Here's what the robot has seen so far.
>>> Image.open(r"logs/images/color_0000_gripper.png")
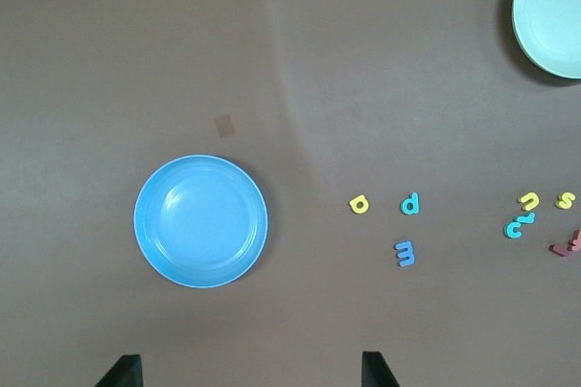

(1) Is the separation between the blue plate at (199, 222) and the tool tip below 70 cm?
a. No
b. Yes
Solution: b.
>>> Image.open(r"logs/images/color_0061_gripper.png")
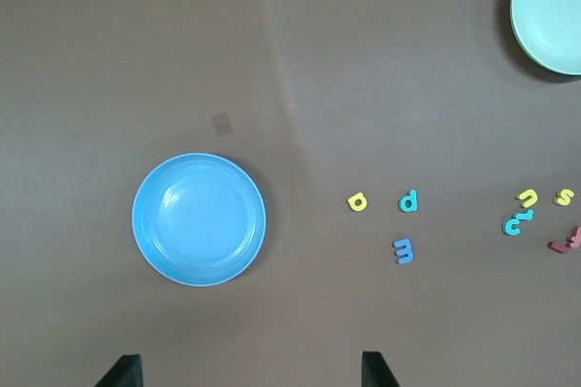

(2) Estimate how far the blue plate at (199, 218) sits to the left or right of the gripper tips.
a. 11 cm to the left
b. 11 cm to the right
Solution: a.
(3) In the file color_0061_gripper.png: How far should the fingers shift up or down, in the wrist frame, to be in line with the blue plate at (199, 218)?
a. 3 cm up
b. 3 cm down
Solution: a.
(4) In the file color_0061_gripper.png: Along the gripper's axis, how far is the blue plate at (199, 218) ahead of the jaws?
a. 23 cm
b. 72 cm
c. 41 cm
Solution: c.
